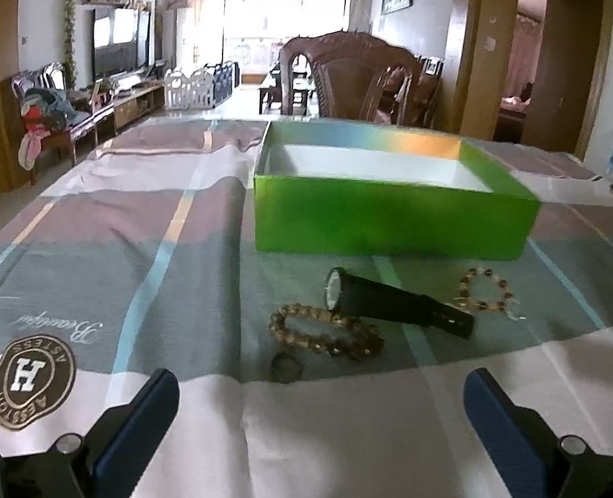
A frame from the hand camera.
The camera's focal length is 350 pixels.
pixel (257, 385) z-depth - 7.7 inches
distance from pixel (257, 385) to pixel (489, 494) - 5.9 inches
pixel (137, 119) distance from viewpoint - 150.4 inches
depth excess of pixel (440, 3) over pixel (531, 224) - 80.5 inches
